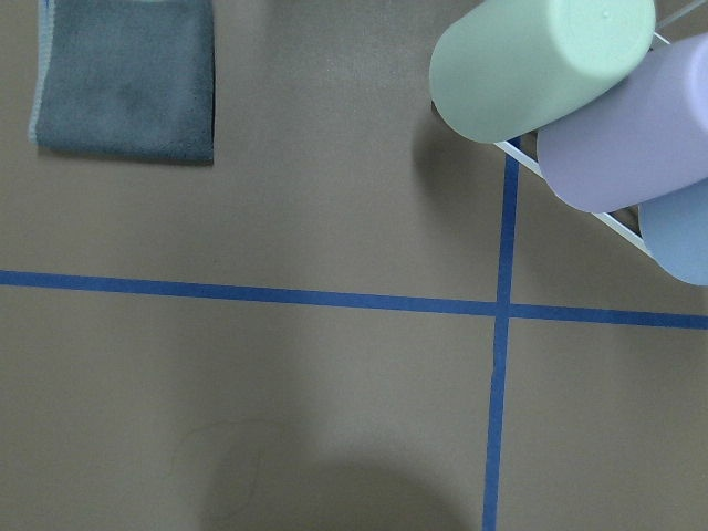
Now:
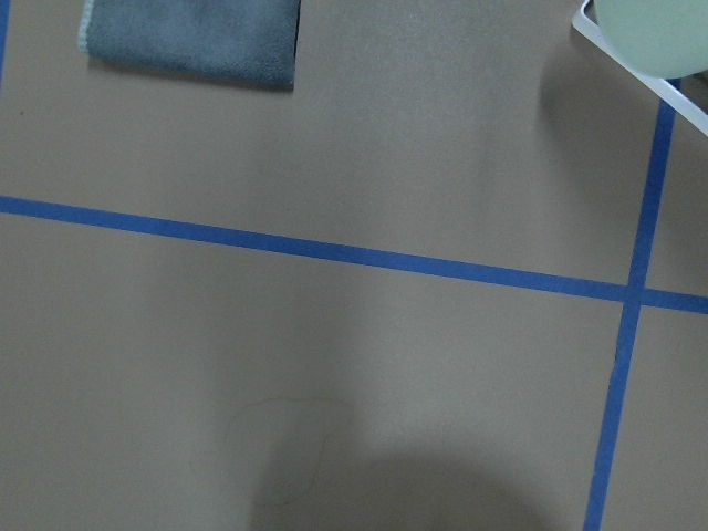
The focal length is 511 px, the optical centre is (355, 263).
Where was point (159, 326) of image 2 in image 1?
[110, 370]
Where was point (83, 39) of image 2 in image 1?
[33, 133]
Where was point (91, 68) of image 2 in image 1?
[40, 156]
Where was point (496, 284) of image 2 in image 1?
[392, 310]
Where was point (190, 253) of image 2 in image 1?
[134, 305]
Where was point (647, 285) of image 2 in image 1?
[512, 301]
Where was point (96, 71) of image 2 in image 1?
[45, 158]
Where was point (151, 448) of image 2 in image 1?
[108, 479]
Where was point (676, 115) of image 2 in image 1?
[519, 166]
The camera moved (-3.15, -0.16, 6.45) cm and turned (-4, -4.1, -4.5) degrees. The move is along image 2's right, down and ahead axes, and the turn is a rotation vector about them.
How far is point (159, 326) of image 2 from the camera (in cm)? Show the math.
In image 1: (110, 370)
Lens distortion: small
Without the rotation = (110, 370) rotated by (4, 4.1, 4.5) degrees = (150, 313)
Disparity in y = 313 - 326 = -13 px
Pixels from centre = 313 - 263 = 50 px
Depth = (focal length · move down - pixels from centre · move ahead) / disparity = (511 · (-0.16) - 50 · 6.45) / (-13) = (-81.76 - 322.5) / (-13) = -404.26 / (-13) = 31.1 cm
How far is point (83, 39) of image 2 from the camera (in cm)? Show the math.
In image 1: (33, 133)
Lens distortion: small
Without the rotation = (33, 133) rotated by (4, 4.1, 4.5) degrees = (88, 77)
Disparity in y = 77 - 39 = 38 px
Pixels from centre = 77 - 263 = -186 px
Depth = (focal length · move down - pixels from centre · move ahead) / disparity = (511 · (-0.16) - (-186) · 6.45) / 38 = (-81.76 - (-1199.7)) / 38 = 1117.94 / 38 = 29.4 cm
